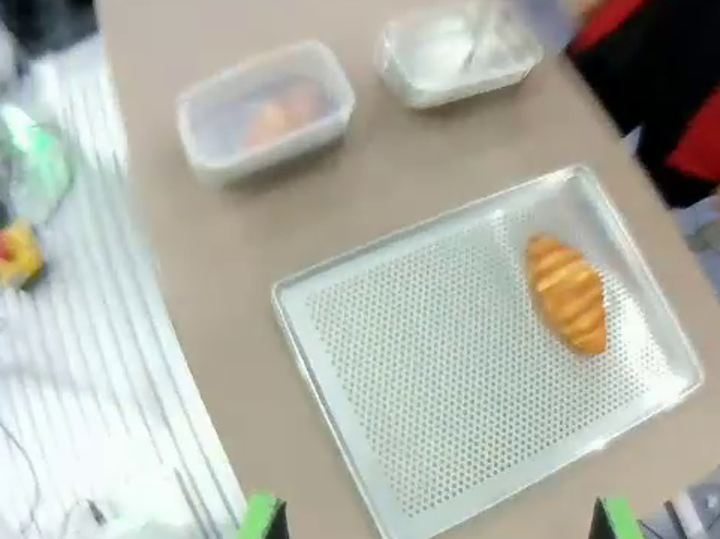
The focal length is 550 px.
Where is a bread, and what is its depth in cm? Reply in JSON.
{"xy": [566, 285], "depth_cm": 55.4}
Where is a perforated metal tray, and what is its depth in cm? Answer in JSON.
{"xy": [454, 400], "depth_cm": 56.0}
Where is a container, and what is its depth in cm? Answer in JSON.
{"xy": [280, 105], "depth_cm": 56.4}
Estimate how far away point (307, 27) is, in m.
0.651
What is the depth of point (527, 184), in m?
0.612
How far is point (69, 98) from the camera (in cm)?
73.2
